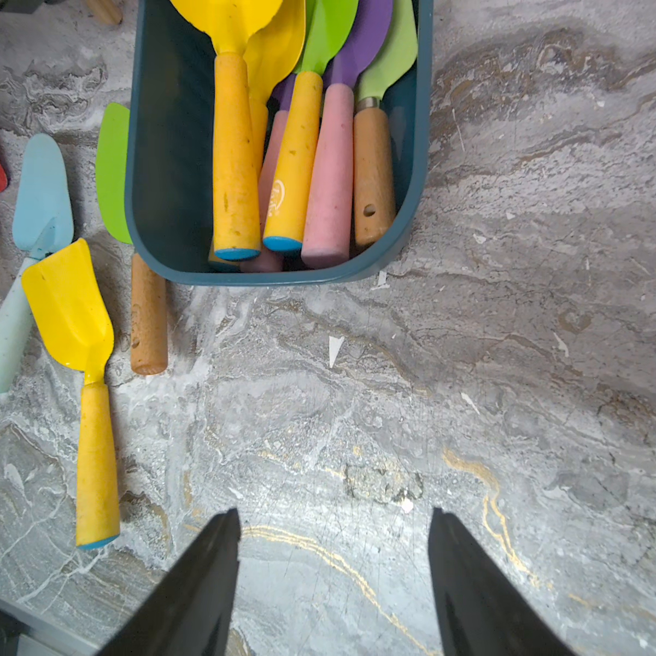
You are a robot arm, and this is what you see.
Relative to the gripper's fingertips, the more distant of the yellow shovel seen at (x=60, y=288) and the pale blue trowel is the pale blue trowel.
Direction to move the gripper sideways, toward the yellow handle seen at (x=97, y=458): left.
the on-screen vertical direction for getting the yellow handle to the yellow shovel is up
